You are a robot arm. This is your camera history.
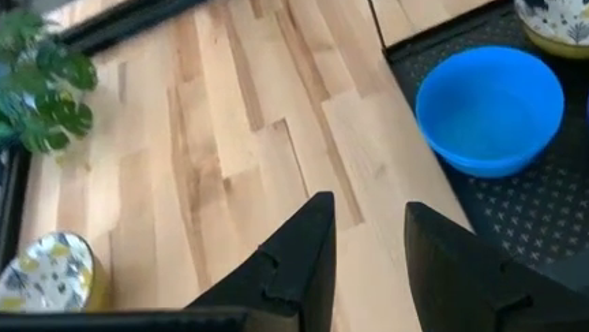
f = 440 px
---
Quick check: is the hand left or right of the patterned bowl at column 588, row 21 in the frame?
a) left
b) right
a
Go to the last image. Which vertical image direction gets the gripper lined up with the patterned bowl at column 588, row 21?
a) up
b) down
a
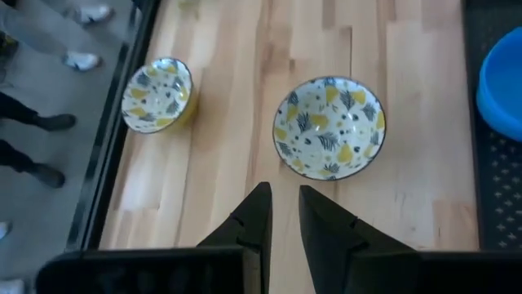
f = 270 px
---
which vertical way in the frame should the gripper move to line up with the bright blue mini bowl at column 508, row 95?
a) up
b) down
a
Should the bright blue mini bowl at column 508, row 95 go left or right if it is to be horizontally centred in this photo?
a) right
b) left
b
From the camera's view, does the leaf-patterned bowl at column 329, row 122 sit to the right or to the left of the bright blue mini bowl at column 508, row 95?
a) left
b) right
a
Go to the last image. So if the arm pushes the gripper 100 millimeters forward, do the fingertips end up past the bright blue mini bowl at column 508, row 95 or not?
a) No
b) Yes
a
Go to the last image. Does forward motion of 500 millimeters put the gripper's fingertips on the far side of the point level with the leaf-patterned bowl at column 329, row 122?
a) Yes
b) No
a
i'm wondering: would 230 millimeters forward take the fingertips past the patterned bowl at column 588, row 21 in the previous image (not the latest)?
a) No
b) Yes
a
